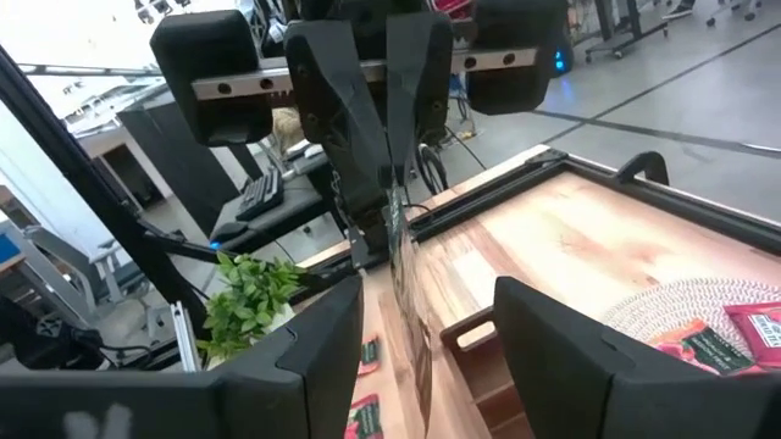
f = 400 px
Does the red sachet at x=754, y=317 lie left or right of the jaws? right
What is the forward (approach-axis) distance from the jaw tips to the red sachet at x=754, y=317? 18.2 centimetres
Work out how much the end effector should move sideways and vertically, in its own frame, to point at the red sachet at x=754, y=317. 28.9 centimetres to the right, then 13.3 centimetres down
